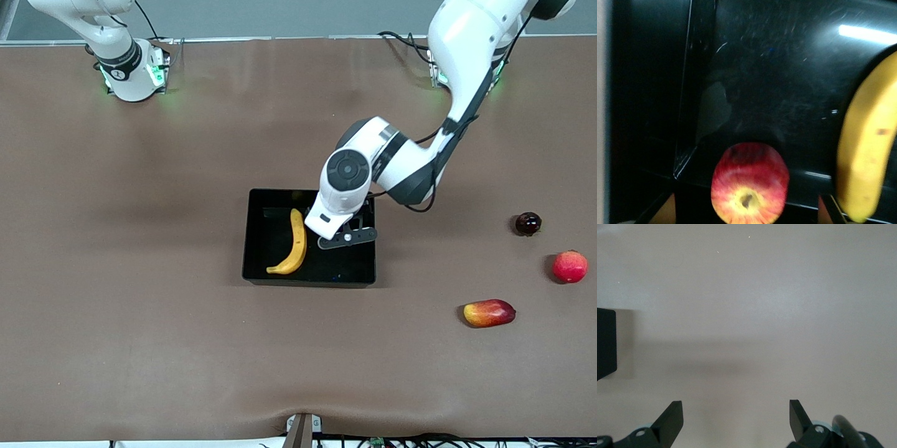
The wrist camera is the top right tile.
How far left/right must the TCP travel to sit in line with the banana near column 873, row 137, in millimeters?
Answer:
101 right
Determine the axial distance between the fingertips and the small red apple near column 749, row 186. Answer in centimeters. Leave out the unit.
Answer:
2.7
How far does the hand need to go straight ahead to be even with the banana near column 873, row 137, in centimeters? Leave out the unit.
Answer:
3.8
